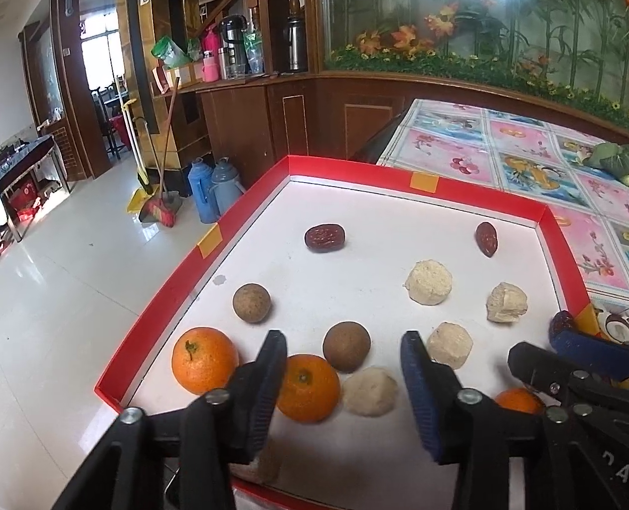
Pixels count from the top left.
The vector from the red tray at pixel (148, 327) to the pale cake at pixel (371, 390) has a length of 127 millimeters.
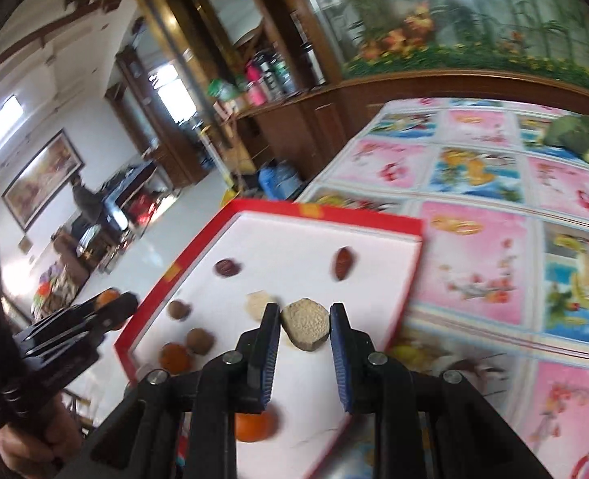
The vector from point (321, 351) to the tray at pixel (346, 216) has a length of 135 millimeters.
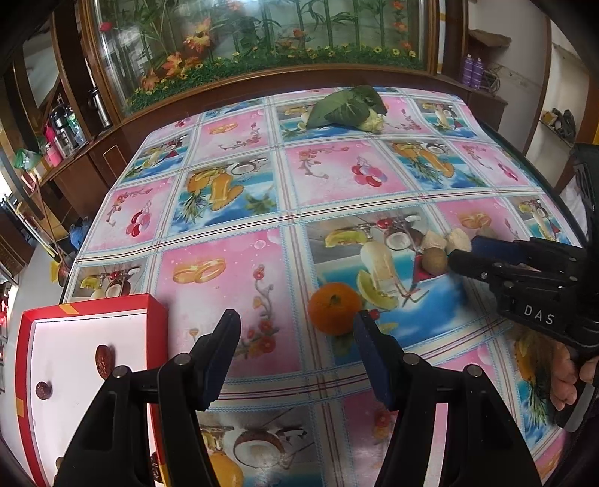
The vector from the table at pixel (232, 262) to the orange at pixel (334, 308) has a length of 103 millimeters.
